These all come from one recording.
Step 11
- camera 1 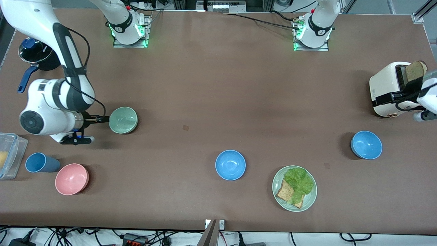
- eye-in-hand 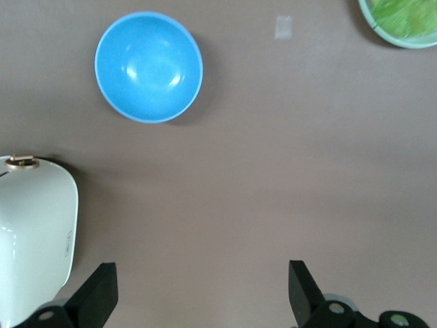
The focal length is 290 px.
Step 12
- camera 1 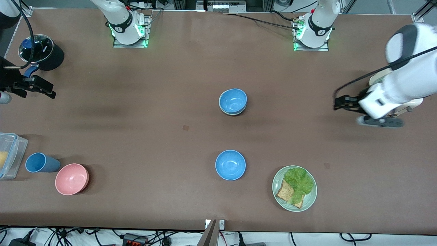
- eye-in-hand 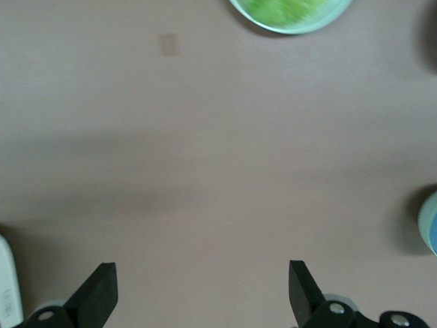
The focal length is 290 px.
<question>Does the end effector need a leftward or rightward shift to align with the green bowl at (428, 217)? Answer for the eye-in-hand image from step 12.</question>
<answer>From what I can see, right.</answer>
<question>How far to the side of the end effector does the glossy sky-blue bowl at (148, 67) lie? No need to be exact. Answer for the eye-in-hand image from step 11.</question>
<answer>10 centimetres to the left, roughly.</answer>
